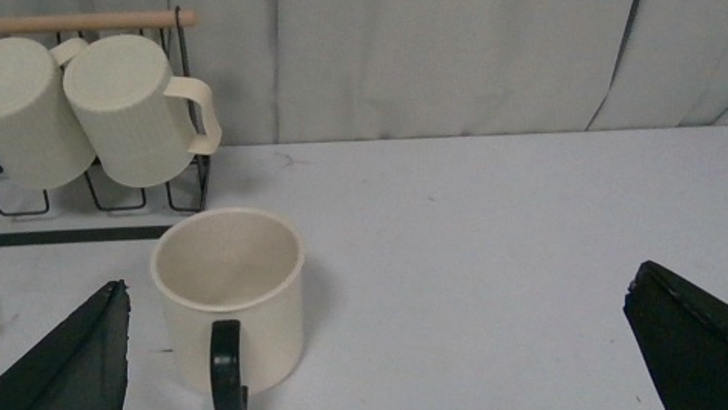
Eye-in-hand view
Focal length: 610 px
- Estimate the actual length of the cup near x=228, y=266.
A) 199 millimetres B) 71 millimetres C) 119 millimetres D) 335 millimetres
- C)
- Across, is the cup near x=228, y=266 bigger than 200 millimetres?
A) No B) Yes
- A)
- What depth does the camera see the cup near x=228, y=266 at?
A) 203 millimetres B) 93 millimetres C) 959 millimetres D) 441 millimetres
- D)
